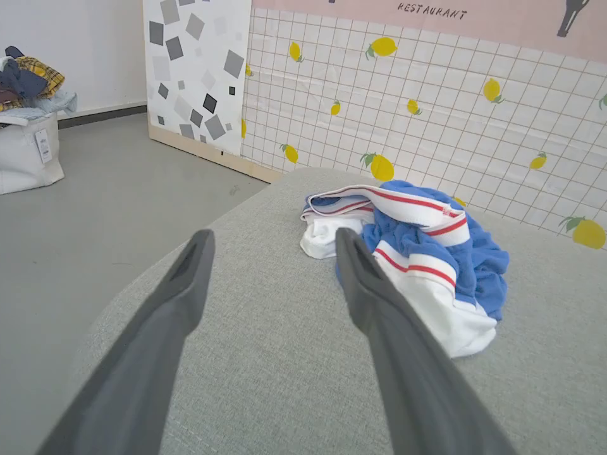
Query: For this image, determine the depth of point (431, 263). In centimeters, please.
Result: ~25.8 cm
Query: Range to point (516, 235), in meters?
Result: ~0.454 m
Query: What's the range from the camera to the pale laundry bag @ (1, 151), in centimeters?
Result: ~83.1 cm
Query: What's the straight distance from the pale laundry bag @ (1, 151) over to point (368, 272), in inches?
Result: ~49.2 in
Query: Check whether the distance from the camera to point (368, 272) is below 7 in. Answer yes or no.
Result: yes
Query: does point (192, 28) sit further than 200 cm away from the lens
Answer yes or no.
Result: no
